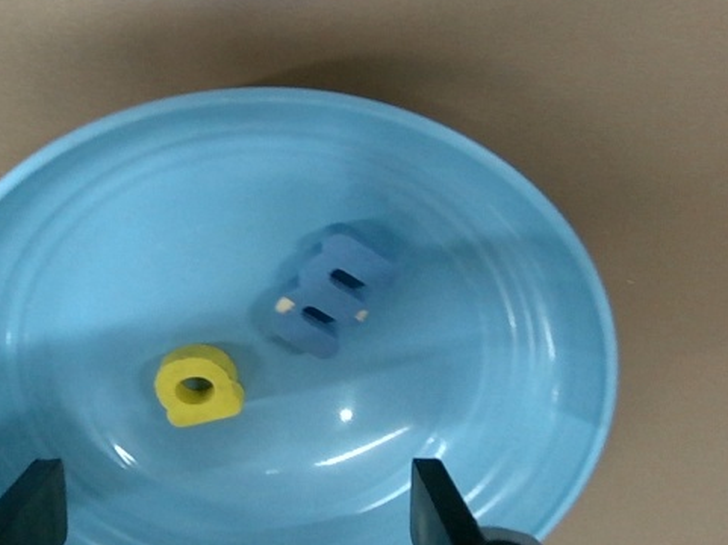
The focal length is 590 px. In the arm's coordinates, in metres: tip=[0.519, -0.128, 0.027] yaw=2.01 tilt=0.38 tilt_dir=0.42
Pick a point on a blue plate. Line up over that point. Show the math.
Blue plate: pixel (149, 235)
Going straight down, the gripper lands at: (245, 404)
Error right in the image ~ -0.024 m
Error up in the image ~ 0.060 m
Image right, in the arm's axes = (cos(yaw), sin(yaw)) = (cos(2.01), sin(2.01)) = (-0.425, 0.905)
Image up, in the arm's axes = (-sin(yaw), cos(yaw)) = (-0.905, -0.425)
Move = error right * image right + error up * image up = -0.024 * (-0.425, 0.905) + 0.060 * (-0.905, -0.425) = (-0.044, -0.047) m
Goal = tip + move = (0.519, -0.128) + (-0.044, -0.047) = (0.475, -0.175) m
Length of the move = sqrt((-0.044)**2 + (-0.047)**2) = 0.064 m
Lined up before moving (within 0.02 m)? 0.064 >= 0.02, so no
